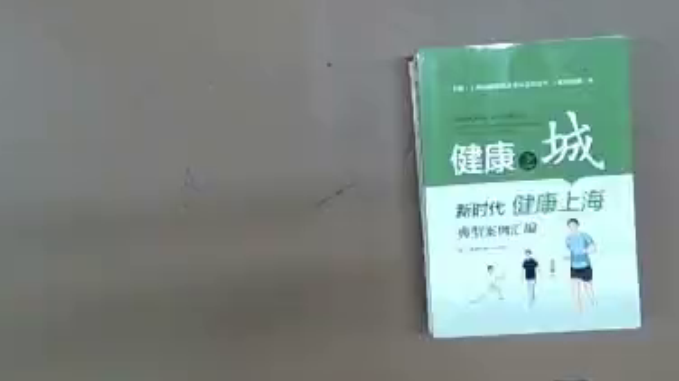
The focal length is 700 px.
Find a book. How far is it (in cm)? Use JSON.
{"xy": [520, 121], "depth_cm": 56.7}
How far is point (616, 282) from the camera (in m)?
0.572
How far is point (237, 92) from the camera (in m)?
0.612
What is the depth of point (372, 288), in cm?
61.9
